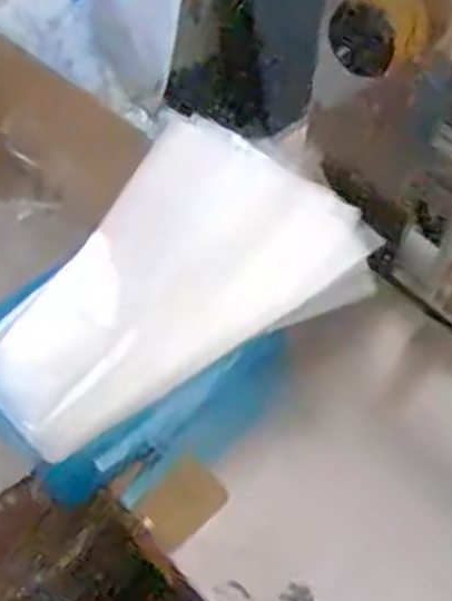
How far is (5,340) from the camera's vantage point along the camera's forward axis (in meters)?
0.534

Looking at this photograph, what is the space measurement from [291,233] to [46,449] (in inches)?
7.70

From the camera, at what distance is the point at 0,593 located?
1.623ft

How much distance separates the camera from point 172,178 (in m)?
0.545

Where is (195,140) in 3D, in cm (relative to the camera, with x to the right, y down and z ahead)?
(-2.0, -10.4, 54.3)

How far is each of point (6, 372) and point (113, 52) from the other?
3.201ft

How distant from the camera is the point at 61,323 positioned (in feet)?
1.740

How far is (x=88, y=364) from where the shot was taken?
1.700 ft

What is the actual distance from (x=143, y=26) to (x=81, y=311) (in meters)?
0.993

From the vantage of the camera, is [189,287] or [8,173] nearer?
[189,287]

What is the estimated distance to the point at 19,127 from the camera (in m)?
0.937

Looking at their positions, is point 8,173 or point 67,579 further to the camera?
point 8,173

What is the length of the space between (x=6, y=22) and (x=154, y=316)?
87.3 centimetres

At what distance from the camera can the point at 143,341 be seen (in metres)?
0.515

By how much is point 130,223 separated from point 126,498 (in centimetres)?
17.9

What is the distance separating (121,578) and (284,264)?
213 mm

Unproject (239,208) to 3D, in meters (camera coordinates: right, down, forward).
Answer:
(0.008, -0.058, 0.526)

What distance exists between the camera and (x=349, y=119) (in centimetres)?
67.9

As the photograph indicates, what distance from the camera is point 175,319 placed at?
51.5cm

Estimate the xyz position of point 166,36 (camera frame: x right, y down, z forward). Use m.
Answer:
(-0.105, -0.460, 1.449)
